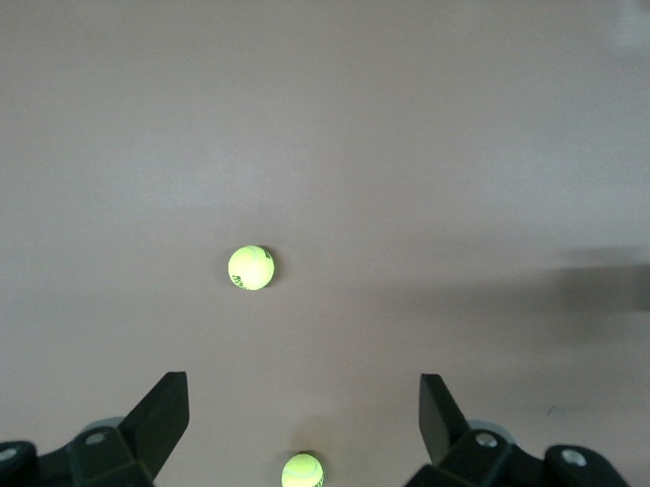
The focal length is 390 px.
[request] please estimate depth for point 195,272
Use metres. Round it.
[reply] Its depth is about 0.64 m.
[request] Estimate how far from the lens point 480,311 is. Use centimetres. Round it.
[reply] Looks like 63 cm.
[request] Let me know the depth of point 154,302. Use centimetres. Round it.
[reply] It's about 65 cm away.
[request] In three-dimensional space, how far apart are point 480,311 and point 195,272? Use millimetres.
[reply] The distance is about 466 mm.
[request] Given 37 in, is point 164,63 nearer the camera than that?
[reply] yes
